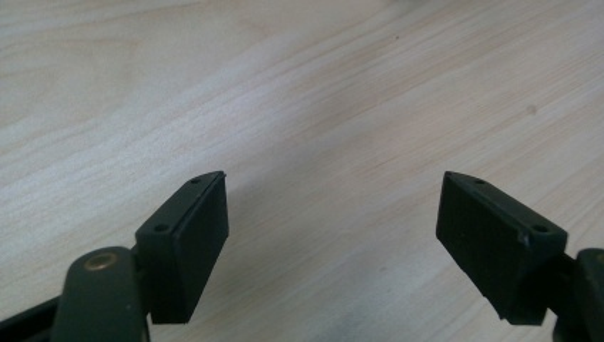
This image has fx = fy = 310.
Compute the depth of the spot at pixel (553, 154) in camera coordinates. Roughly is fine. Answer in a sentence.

It's roughly 17 cm from the lens.

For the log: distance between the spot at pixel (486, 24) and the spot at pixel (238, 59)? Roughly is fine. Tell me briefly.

approx 14 cm

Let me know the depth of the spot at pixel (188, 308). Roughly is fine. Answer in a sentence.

It's roughly 7 cm from the lens.

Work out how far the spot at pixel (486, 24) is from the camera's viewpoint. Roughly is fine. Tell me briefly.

Estimated at 17 cm.

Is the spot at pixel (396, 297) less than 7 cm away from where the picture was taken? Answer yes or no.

No

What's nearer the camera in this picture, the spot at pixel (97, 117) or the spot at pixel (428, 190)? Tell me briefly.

the spot at pixel (97, 117)

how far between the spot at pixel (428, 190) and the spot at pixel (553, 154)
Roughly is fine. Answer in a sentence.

That's roughly 8 cm.

